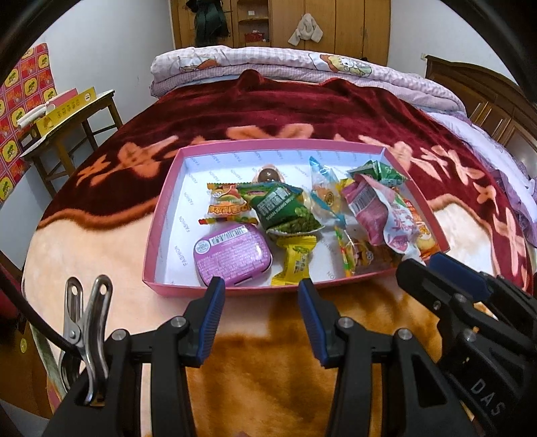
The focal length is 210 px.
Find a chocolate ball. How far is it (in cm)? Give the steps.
Position in the image: (270, 175)
Opposite edges: (258, 174), (279, 174)
Size in the image = 279 - 258 = 21 px
Physical size ~ 2.3 cm
Distance from the camera = focal length * physical size / size in the image = 210 * 2.3 / 21 = 23.0 cm
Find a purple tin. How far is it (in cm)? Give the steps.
Position in the image: (232, 252)
Opposite edges: (195, 266), (265, 238)
Size in the image = sqrt((265 - 195)**2 + (266 - 238)**2) = 75 px
Physical size ~ 5.9 cm
Distance from the camera = focal length * physical size / size in the image = 210 * 5.9 / 75 = 16.5 cm
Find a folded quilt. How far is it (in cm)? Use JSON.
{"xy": [302, 64], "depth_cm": 71.4}
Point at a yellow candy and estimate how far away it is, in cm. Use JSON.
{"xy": [297, 259], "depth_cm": 15.2}
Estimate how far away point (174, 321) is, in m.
0.076
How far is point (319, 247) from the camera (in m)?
0.178
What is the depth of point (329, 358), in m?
0.063
